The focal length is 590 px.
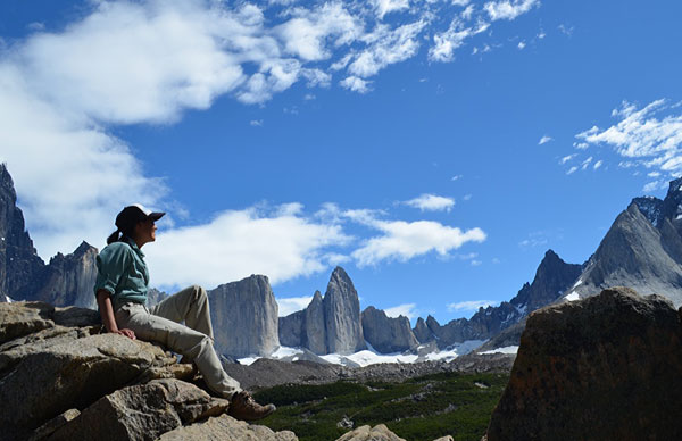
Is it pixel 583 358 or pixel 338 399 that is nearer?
pixel 583 358

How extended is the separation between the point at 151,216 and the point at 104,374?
285cm

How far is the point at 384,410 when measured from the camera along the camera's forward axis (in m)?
63.5

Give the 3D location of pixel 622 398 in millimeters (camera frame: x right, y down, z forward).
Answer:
(3430, 2169, 7164)

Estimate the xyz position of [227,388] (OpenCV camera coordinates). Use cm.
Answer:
(-175, 259, 908)

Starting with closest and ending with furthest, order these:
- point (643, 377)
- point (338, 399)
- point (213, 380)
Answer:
point (643, 377) → point (213, 380) → point (338, 399)

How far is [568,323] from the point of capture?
771cm

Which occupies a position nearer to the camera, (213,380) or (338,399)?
(213,380)

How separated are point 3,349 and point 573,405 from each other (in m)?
8.47

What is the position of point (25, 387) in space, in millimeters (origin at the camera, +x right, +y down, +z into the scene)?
(-4089, 2159, 7617)

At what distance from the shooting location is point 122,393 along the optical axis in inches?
299

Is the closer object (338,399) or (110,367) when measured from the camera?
(110,367)

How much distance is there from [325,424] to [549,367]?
54312 mm

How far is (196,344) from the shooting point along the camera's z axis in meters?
9.00

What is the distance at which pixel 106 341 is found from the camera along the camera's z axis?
8219 mm

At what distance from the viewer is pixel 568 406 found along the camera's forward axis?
731 centimetres

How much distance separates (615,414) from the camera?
7.12m

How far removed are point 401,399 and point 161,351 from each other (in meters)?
69.1

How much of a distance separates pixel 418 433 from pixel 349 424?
40.3 feet

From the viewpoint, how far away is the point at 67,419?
7.38m

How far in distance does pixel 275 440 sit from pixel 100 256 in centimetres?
397

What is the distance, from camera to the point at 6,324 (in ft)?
32.2

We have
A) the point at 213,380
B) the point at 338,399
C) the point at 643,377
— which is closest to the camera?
the point at 643,377
